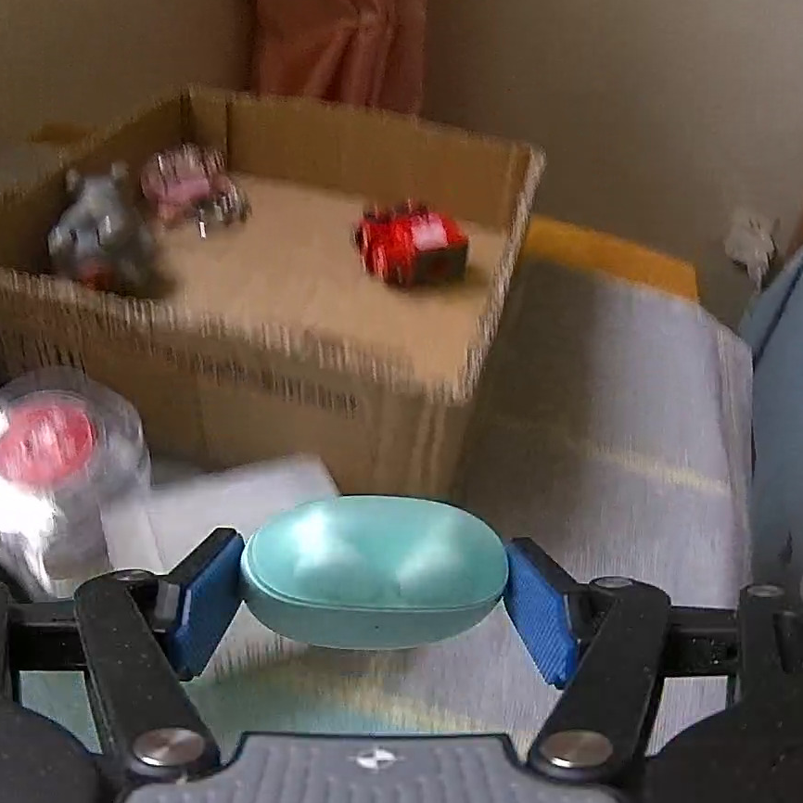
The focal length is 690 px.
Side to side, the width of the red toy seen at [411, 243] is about 6 centimeters.
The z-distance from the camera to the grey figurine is 33 centimeters.
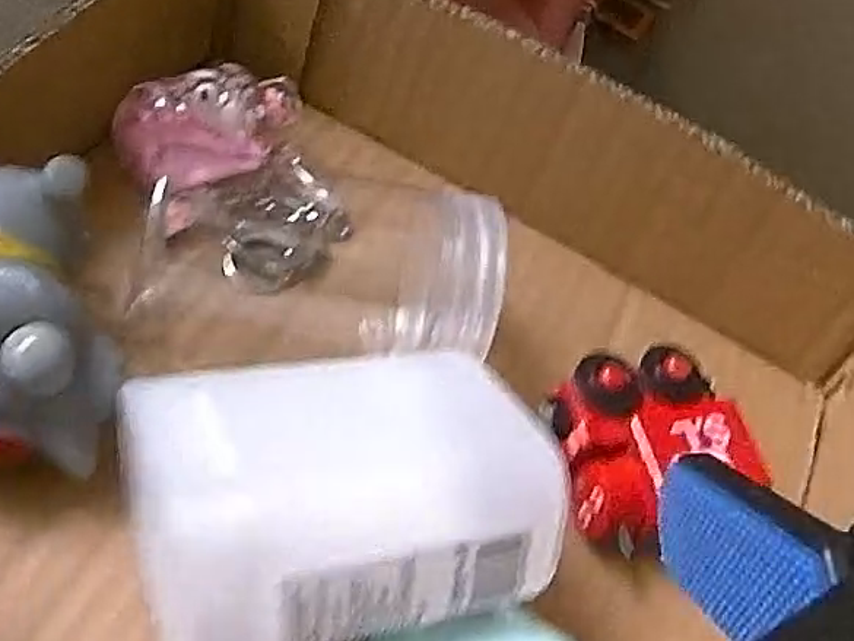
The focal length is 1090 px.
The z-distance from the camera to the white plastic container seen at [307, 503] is 20 centimeters.
